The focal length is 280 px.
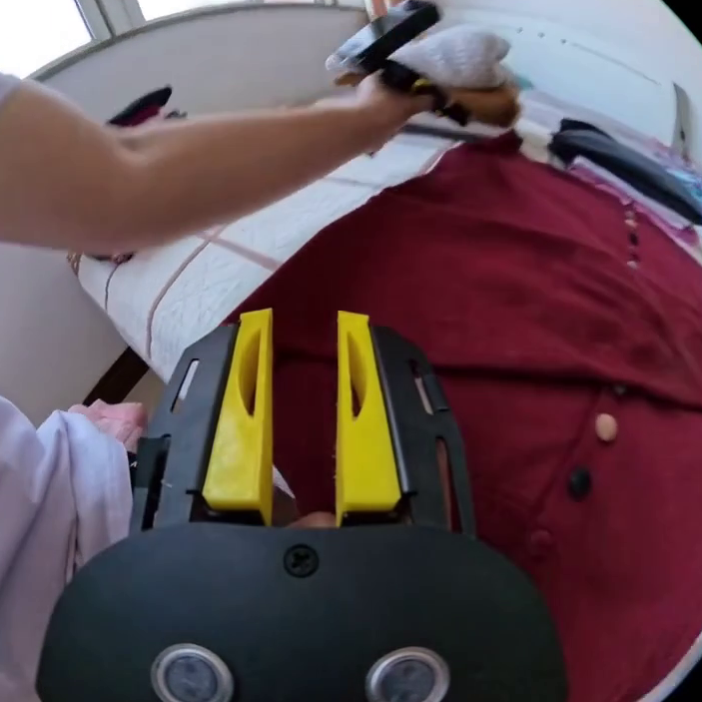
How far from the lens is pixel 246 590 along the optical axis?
0.037 meters

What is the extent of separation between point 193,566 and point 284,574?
1.8cm

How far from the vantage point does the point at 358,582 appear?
0.042 meters

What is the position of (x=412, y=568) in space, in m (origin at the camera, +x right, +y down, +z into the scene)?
(0.014, 0.042, 0.045)

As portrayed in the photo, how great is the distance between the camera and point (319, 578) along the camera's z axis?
0.136 ft

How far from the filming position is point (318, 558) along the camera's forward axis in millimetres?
44

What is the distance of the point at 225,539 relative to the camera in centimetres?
4.4

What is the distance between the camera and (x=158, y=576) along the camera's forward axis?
3.4cm

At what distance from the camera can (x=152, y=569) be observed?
0.115ft

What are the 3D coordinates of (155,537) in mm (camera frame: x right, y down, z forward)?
(-39, 39, 40)

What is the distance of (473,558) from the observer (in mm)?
47

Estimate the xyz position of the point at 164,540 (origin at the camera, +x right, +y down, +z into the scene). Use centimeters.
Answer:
(-3.6, 3.9, 4.0)

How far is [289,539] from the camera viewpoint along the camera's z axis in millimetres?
46
